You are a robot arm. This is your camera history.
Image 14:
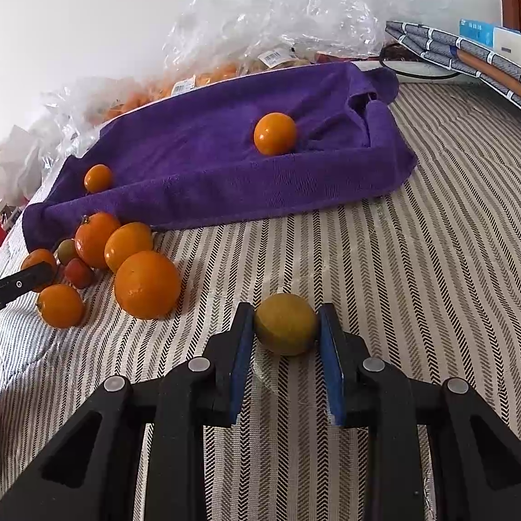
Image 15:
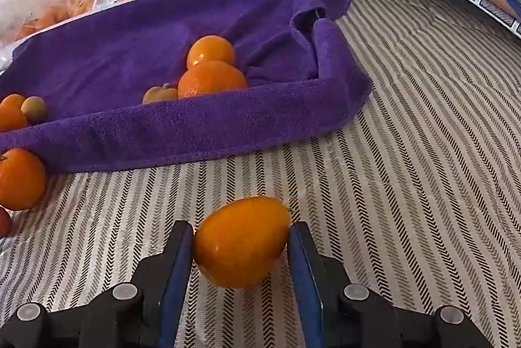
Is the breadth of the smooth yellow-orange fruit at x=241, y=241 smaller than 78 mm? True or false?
true
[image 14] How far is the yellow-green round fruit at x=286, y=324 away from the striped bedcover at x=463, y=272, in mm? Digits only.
96
